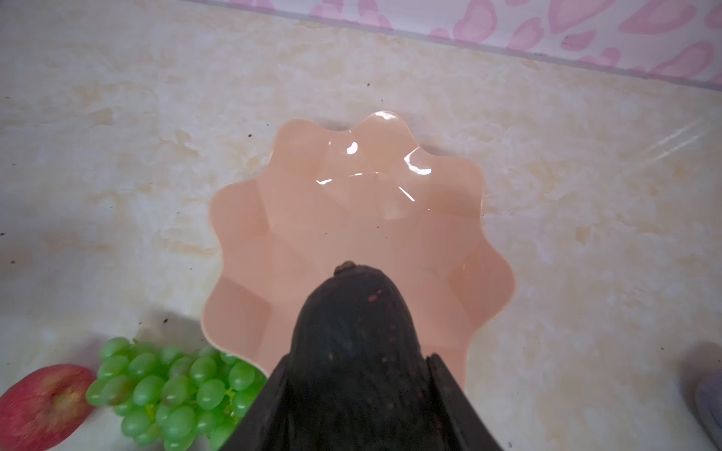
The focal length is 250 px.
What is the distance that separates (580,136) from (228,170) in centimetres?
44.2

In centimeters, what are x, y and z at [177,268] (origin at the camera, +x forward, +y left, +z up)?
(26.5, 19.0, -4.2)

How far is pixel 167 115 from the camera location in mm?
326

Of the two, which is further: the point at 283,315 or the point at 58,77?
the point at 58,77

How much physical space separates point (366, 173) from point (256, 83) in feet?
0.686

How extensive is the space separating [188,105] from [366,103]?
0.234 m

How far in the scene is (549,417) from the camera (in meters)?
0.227

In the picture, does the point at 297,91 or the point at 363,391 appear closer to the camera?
the point at 363,391

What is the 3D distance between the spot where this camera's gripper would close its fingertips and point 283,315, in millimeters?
149

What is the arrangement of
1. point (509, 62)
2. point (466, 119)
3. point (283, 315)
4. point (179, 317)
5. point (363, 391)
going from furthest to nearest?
point (509, 62), point (466, 119), point (179, 317), point (283, 315), point (363, 391)

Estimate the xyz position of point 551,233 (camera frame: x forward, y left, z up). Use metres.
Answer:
(0.282, -0.215, -0.009)

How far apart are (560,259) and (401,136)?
0.213 m

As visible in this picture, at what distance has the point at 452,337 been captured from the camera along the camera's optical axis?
0.206 metres

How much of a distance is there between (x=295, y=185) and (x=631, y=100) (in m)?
0.459

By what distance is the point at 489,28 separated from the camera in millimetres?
377

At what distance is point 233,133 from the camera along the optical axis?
1.045 ft

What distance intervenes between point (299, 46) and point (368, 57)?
101 mm

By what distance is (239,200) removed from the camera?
229 millimetres

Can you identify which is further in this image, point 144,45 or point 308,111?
point 144,45

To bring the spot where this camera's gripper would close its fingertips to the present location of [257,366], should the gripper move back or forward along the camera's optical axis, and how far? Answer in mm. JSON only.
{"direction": "forward", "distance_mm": 94}

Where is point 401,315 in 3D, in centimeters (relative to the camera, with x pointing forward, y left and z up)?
(7.8, -1.3, -2.6)

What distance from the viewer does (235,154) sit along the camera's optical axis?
1.014 feet

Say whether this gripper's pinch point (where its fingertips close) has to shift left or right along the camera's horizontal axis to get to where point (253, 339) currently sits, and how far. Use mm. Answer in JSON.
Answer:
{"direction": "left", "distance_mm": 81}

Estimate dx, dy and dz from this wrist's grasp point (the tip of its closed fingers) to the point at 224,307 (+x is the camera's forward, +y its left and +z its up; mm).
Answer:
(104, 104, -10)

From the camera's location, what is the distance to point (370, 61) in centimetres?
35.9

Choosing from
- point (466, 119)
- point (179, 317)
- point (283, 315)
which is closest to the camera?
point (283, 315)

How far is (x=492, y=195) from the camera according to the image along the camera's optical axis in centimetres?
29.6
